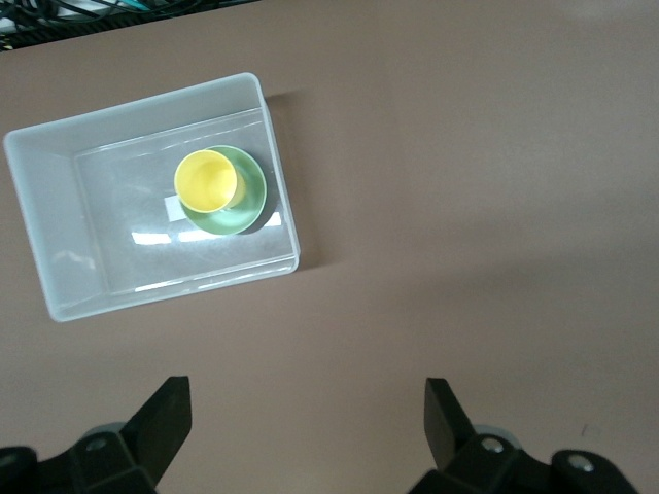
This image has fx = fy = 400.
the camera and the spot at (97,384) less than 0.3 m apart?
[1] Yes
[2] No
2

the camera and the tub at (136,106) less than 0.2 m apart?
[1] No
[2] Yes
1

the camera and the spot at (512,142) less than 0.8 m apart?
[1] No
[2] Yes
2

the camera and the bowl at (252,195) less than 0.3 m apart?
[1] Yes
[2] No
2

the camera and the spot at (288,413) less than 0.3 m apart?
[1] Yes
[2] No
2

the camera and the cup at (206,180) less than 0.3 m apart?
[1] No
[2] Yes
1

